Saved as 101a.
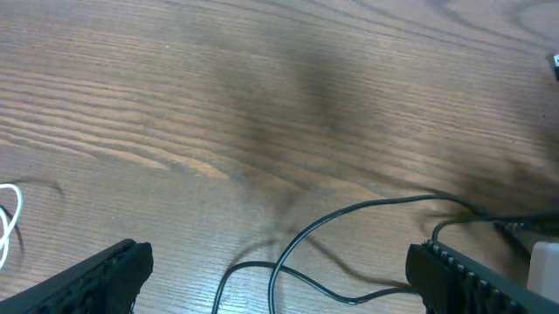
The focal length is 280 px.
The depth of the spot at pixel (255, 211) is 27.4 centimeters.
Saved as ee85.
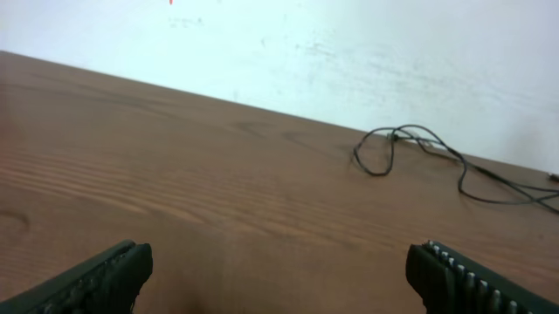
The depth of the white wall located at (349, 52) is 55.6 centimeters.
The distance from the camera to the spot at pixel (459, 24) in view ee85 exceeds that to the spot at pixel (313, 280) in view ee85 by 24.1 centimeters.
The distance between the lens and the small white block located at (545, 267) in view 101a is 15.8 centimeters.
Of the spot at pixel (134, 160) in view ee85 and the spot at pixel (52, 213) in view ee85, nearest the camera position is the spot at pixel (52, 213) in view ee85.
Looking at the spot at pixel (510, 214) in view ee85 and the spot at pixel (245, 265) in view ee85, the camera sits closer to the spot at pixel (245, 265) in view ee85.
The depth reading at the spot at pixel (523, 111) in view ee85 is 61.0 centimeters.
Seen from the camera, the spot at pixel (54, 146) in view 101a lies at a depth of 28.3 centimeters.
